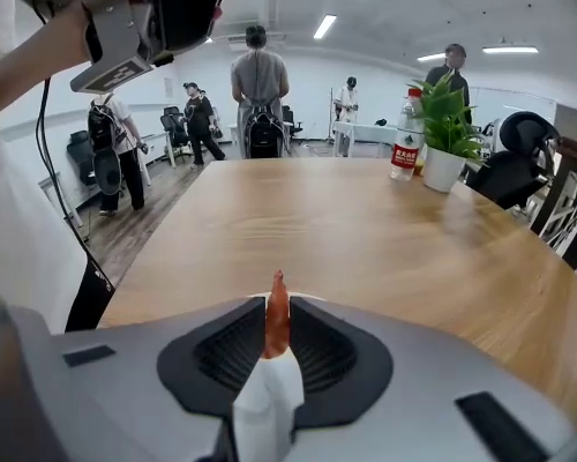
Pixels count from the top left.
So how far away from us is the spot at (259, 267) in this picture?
The spot at (259, 267) appears at a camera distance of 0.206 m.

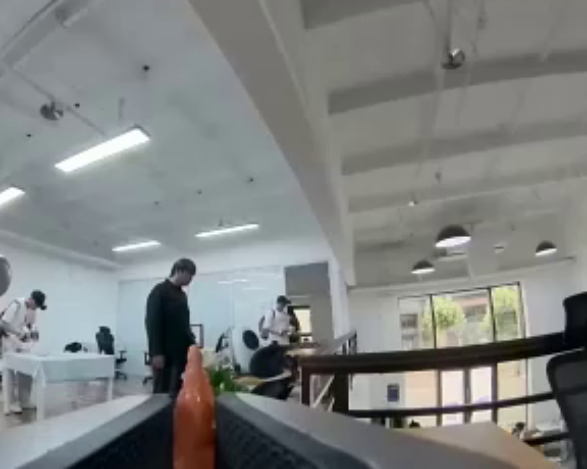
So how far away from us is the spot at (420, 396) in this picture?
The spot at (420, 396) appears at a camera distance of 7.524 m.

